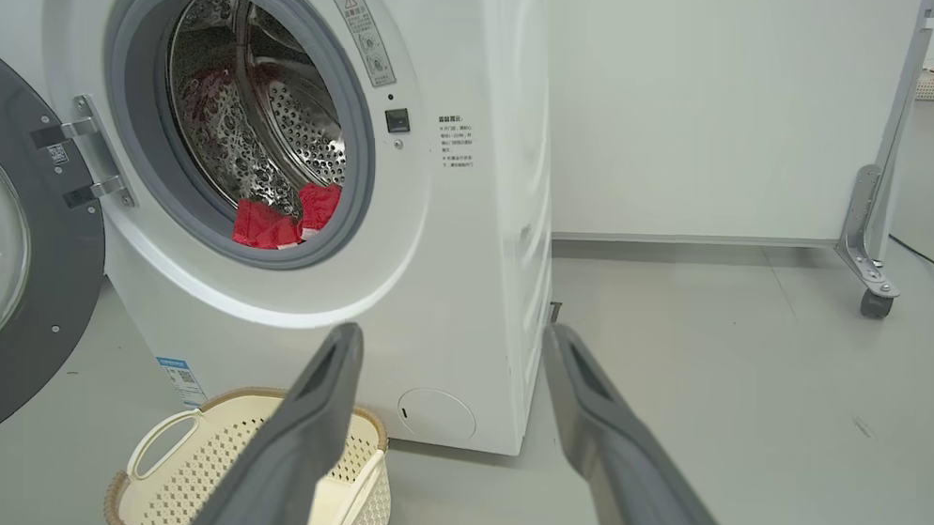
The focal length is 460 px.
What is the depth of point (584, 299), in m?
0.97
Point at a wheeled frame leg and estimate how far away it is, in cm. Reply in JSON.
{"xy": [879, 297], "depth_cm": 75.5}
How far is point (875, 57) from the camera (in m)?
0.70
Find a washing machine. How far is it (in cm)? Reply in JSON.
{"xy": [90, 101], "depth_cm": 51.2}
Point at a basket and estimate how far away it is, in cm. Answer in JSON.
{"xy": [157, 496], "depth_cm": 54.3}
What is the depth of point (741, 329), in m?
0.81
